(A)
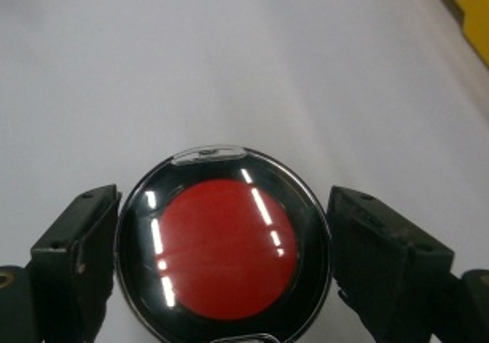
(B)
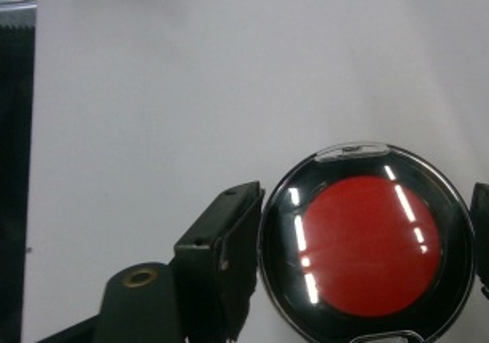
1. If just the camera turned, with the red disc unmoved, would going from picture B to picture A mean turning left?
no
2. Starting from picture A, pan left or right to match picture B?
left
